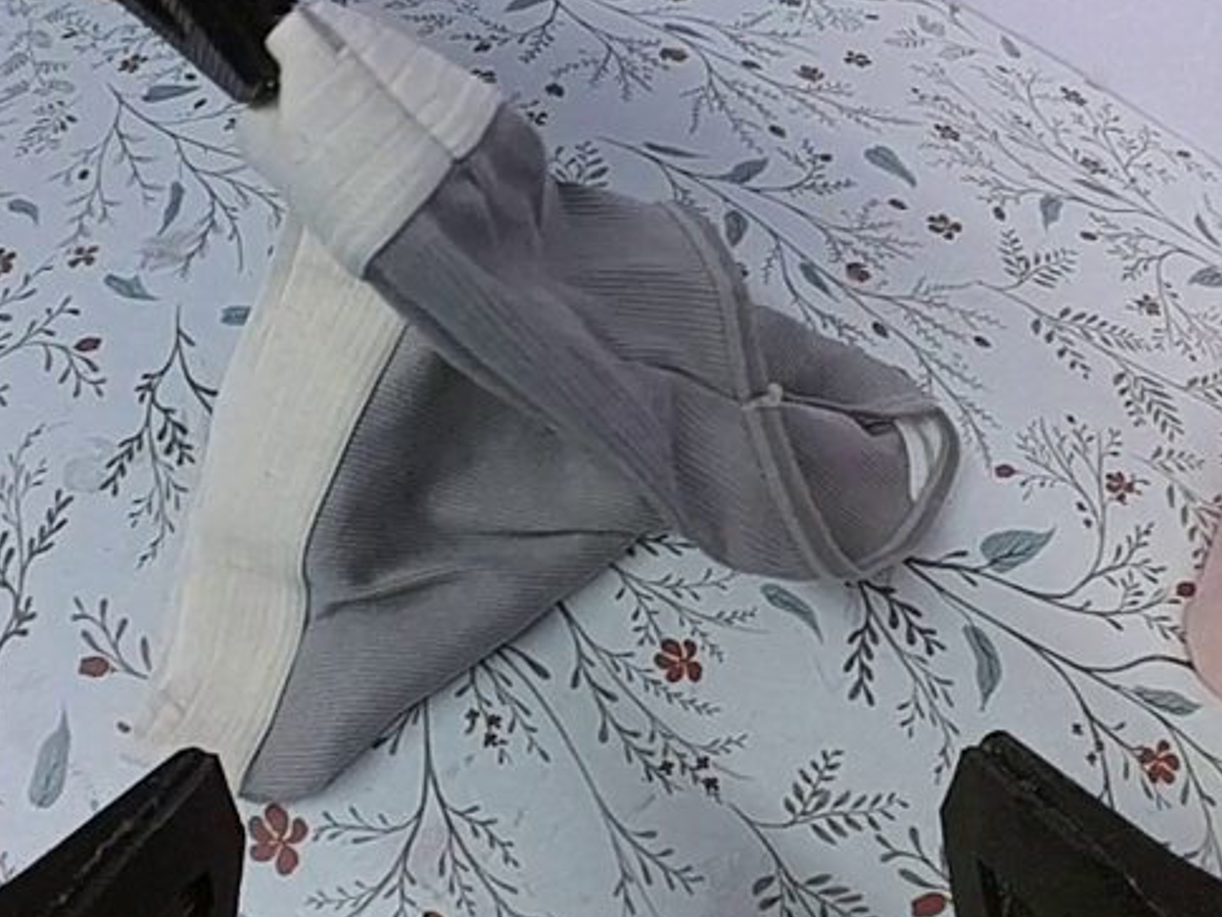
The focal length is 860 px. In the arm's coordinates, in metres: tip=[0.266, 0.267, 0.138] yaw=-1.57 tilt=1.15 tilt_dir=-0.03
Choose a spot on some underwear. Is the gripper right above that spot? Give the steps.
Underwear: at (503, 443)
Where the gripper would land: (566, 893)
Gap right in the picture ≈ -0.018 m
Gap up in the picture ≈ 0.117 m
Picture right, in the arm's axes = (cos(yaw), sin(yaw)) = (cos(-1.57), sin(-1.57)) = (0.001, -1.000)
Picture up, in the arm's axes = (-sin(yaw), cos(yaw)) = (1.000, 0.001)
Move = gap right * picture right + gap up * picture up = -0.018 * (0.001, -1.000) + 0.117 * (1.000, 0.001) = (0.117, 0.018) m
New position = tip + move = (0.266, 0.267) + (0.117, 0.018) = (0.383, 0.285) m
Distance to move = sqrt(0.117^2 + 0.018^2) = 0.118 m
Lined up (within 0.02 m)? 0.118 >= 0.02, so no
